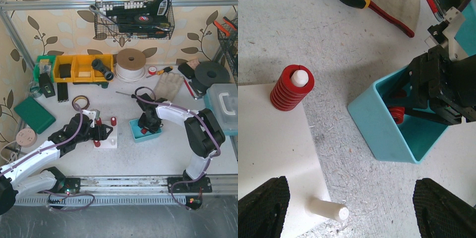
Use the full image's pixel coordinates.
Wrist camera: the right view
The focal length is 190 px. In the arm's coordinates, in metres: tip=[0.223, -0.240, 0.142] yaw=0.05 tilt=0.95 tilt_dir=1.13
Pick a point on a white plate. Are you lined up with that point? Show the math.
White plate: at (244, 144)
Where the gripper would land, going straight down: (282, 191)
Gap right in the image ≈ -0.045 m
Gap up in the image ≈ 0.041 m
Image right, in the arm's axes = (cos(yaw), sin(yaw)) = (cos(0.05), sin(0.05)) = (0.999, 0.050)
Image up, in the arm's axes = (-sin(yaw), cos(yaw)) = (-0.050, 0.999)
Move = gap right * image right + gap up * image up = -0.045 * (0.999, 0.050) + 0.041 * (-0.050, 0.999) = (-0.047, 0.039) m
New position = tip + move = (0.223, -0.240) + (-0.047, 0.039) = (0.176, -0.201) m
Length of the move = sqrt((-0.047)^2 + 0.039^2) = 0.061 m
Lined up (within 0.02 m)? 0.061 >= 0.02, so no
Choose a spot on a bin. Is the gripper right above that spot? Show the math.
Bin: at (381, 129)
Where the gripper would land, going straight down: (282, 191)
Gap right in the image ≈ 0.097 m
Gap up in the image ≈ 0.071 m
Image right, in the arm's axes = (cos(yaw), sin(yaw)) = (cos(0.05), sin(0.05)) = (0.999, 0.050)
Image up, in the arm's axes = (-sin(yaw), cos(yaw)) = (-0.050, 0.999)
Move = gap right * image right + gap up * image up = 0.097 * (0.999, 0.050) + 0.071 * (-0.050, 0.999) = (0.093, 0.076) m
New position = tip + move = (0.223, -0.240) + (0.093, 0.076) = (0.316, -0.164) m
Length of the move = sqrt(0.093^2 + 0.076^2) = 0.120 m
Lined up (within 0.02 m)? 0.120 >= 0.02, so no
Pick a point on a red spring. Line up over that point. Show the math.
Red spring: at (397, 113)
Where the gripper would land, going straight down: (282, 191)
Gap right in the image ≈ 0.118 m
Gap up in the image ≈ 0.093 m
Image right, in the arm's axes = (cos(yaw), sin(yaw)) = (cos(0.05), sin(0.05)) = (0.999, 0.050)
Image up, in the arm's axes = (-sin(yaw), cos(yaw)) = (-0.050, 0.999)
Move = gap right * image right + gap up * image up = 0.118 * (0.999, 0.050) + 0.093 * (-0.050, 0.999) = (0.113, 0.099) m
New position = tip + move = (0.223, -0.240) + (0.113, 0.099) = (0.336, -0.141) m
Length of the move = sqrt(0.113^2 + 0.099^2) = 0.150 m
Lined up already (within 0.02 m)? 0.150 >= 0.02, so no
